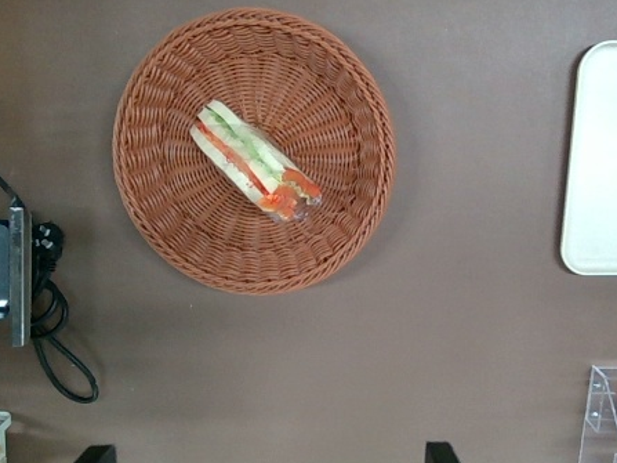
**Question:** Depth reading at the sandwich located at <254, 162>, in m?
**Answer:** Approx. 0.505 m.

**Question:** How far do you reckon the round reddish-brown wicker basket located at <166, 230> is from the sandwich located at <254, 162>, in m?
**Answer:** Approx. 0.151 m.

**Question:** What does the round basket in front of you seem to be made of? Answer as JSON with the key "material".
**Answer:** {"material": "woven wicker"}

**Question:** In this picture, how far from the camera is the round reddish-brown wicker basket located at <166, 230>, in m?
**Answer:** Approx. 0.595 m.

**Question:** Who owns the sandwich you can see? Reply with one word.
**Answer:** Unknown

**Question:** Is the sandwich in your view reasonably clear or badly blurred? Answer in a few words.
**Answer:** Reasonably clear

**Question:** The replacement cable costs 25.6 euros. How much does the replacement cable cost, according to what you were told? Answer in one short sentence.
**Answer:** The replacement cable costs 25.6 euros.

